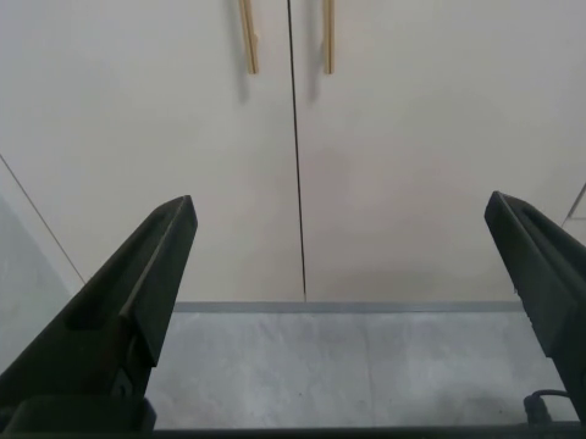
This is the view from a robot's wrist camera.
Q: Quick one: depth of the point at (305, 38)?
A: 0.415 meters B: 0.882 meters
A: A
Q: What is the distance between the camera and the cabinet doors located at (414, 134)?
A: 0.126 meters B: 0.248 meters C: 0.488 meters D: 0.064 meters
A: C
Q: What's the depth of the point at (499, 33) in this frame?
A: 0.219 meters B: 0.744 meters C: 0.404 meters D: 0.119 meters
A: C
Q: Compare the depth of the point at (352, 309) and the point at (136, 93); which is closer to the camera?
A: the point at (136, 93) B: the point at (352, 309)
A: A
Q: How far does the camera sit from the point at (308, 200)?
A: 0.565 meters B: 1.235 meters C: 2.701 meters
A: A
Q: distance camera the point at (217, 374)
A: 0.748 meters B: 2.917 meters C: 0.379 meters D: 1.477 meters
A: A
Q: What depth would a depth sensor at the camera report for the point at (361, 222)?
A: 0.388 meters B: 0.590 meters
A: B
